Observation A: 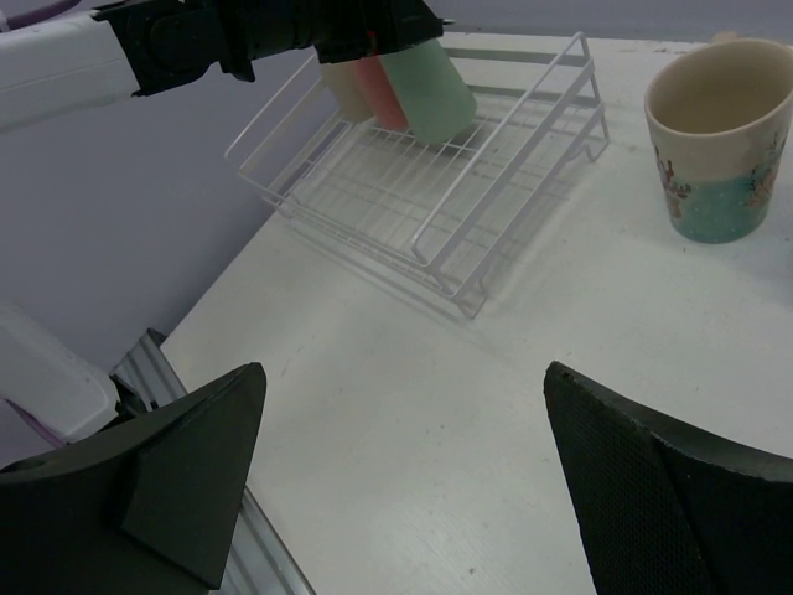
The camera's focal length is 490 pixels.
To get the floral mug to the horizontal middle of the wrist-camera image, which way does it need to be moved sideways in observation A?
Left
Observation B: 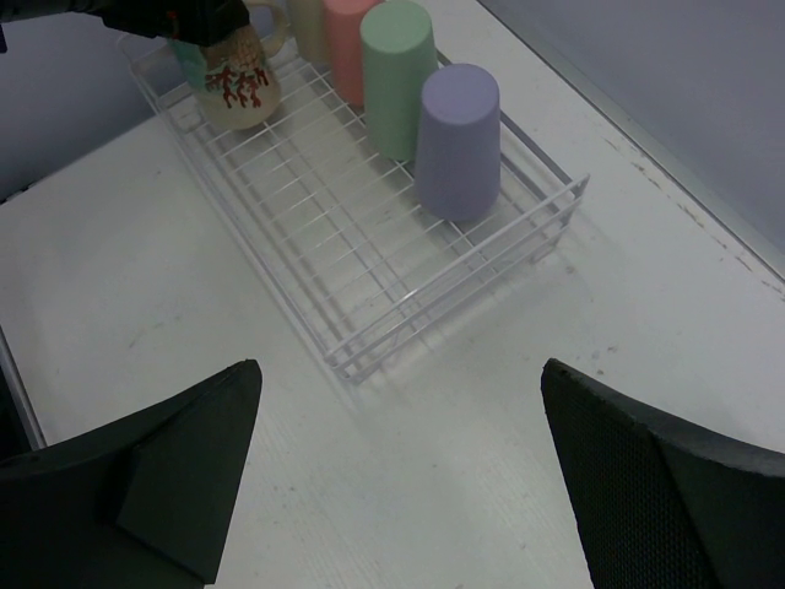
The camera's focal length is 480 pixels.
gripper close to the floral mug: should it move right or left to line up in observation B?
Left
